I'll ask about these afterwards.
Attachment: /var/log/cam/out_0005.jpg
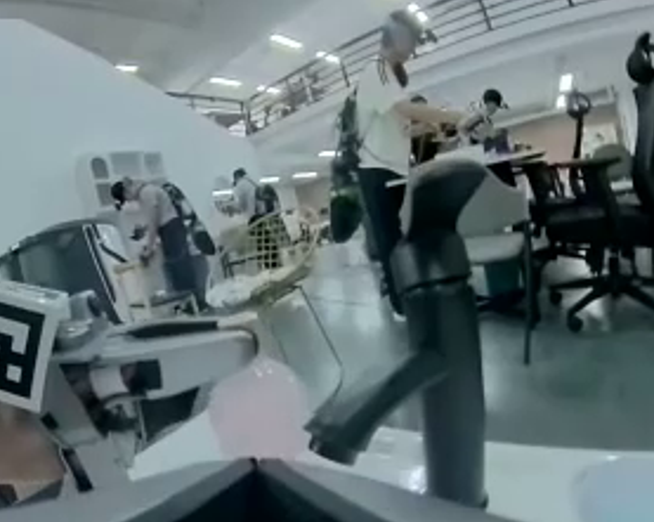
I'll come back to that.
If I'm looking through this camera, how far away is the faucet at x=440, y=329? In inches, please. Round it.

7

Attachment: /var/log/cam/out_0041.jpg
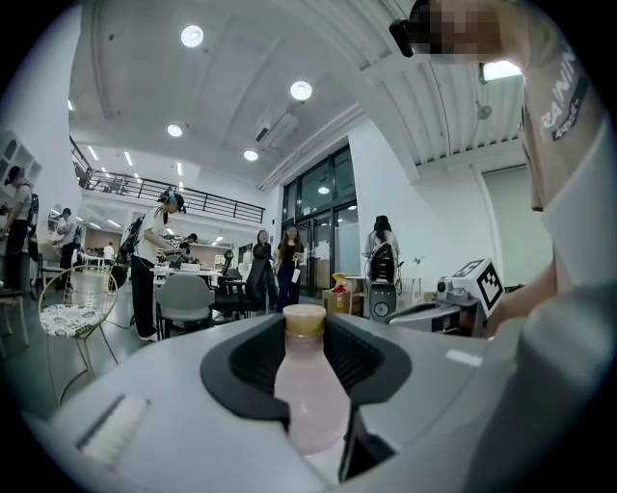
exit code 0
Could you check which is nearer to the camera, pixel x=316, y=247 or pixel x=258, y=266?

pixel x=258, y=266

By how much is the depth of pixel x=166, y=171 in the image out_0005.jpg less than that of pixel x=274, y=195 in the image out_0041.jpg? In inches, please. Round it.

87

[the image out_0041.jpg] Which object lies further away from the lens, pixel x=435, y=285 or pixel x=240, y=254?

pixel x=240, y=254

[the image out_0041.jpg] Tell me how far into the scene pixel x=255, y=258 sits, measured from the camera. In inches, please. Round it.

77

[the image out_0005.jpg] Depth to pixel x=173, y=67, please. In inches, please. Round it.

260

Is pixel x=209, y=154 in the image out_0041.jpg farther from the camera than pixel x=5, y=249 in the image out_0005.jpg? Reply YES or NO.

YES.

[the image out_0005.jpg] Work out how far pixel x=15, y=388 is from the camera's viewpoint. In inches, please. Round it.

6

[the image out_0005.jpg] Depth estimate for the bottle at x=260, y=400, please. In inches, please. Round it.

9

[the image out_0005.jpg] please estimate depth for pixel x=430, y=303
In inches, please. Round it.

7

